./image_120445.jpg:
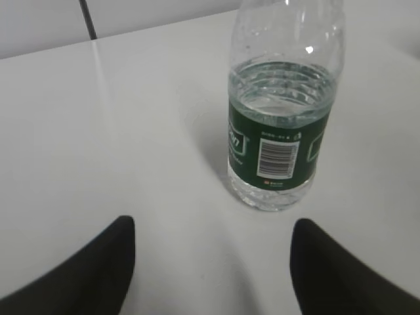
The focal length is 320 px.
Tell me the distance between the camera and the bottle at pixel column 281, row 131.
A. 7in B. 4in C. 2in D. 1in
A
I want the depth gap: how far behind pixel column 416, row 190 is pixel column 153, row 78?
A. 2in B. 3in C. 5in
C
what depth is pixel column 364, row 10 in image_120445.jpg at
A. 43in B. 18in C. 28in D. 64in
B
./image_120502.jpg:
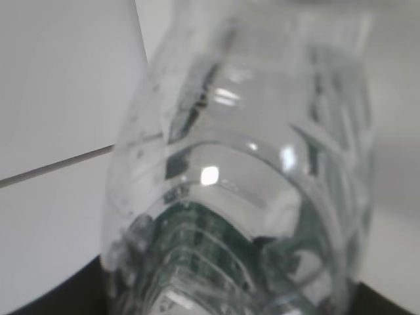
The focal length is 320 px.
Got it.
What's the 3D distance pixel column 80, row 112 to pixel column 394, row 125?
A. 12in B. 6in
A
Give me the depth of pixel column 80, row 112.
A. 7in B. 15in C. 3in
B
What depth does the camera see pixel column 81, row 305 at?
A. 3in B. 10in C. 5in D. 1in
A
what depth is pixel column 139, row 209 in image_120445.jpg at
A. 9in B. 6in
A
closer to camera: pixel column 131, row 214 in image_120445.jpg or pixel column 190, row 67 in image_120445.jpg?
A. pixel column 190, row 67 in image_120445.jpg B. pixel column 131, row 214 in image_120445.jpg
B
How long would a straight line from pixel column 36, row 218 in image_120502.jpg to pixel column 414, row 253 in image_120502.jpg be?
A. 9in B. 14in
B
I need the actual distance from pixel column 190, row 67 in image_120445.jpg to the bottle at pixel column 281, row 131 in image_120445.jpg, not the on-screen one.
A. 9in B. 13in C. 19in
A
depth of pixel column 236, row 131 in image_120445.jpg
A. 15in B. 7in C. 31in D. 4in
B
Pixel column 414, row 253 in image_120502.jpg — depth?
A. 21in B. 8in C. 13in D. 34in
B
